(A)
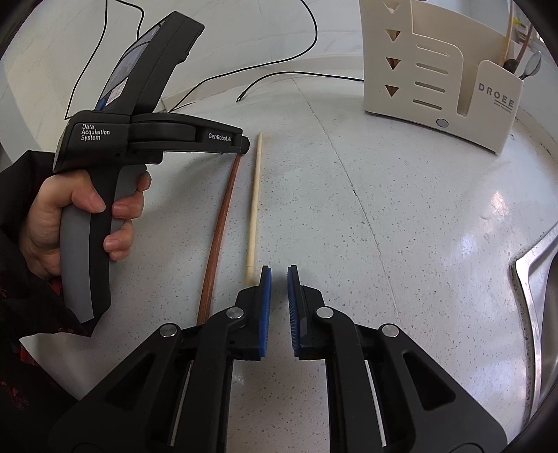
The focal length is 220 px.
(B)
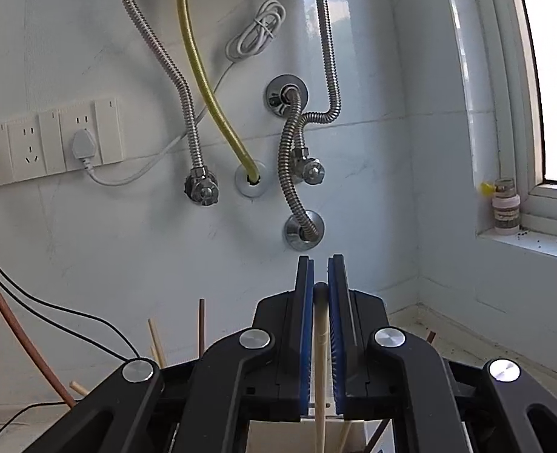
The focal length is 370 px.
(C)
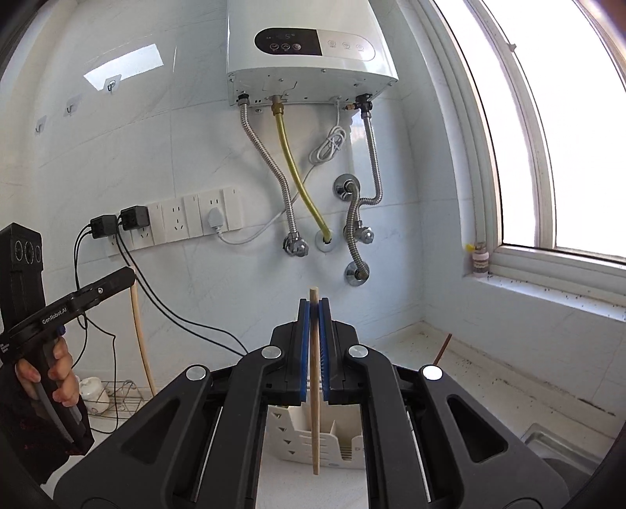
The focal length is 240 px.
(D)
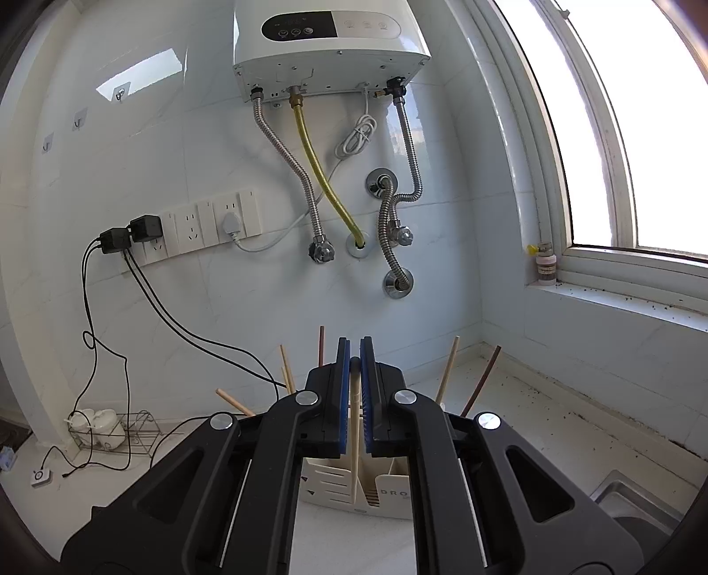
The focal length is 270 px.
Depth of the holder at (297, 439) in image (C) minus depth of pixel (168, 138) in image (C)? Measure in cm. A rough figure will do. Roughly -15 centimetres
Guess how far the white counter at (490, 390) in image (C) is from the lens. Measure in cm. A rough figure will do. Roughly 34 centimetres
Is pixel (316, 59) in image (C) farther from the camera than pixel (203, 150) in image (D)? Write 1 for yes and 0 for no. 0
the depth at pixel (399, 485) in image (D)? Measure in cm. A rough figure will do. Roughly 23 centimetres
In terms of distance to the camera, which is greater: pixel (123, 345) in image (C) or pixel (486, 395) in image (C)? Pixel (123, 345) in image (C)
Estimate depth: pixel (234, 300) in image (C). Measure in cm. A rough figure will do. Roughly 51 centimetres
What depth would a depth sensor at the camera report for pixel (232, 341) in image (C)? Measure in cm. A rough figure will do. Roughly 52 centimetres
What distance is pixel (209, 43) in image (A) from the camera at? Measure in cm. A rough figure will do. Roughly 31 centimetres
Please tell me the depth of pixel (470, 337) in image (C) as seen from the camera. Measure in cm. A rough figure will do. Roughly 48 centimetres
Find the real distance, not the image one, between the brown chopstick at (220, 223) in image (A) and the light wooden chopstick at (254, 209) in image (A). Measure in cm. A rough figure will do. Roughly 3 centimetres
